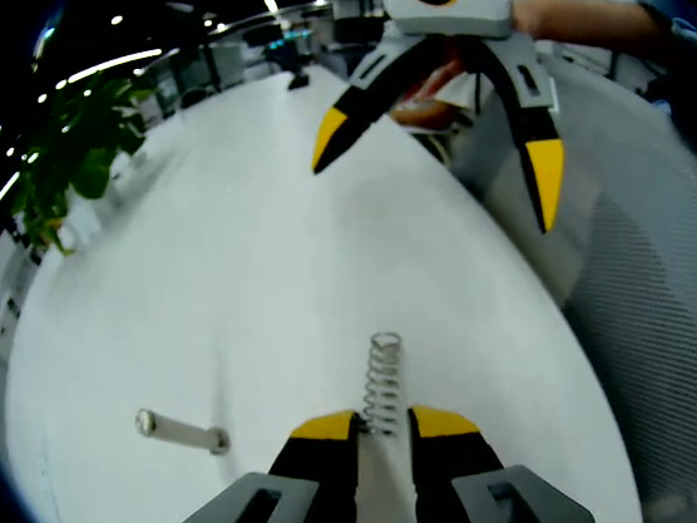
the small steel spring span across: 18 millimeters
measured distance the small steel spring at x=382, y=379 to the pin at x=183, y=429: 103 millimeters
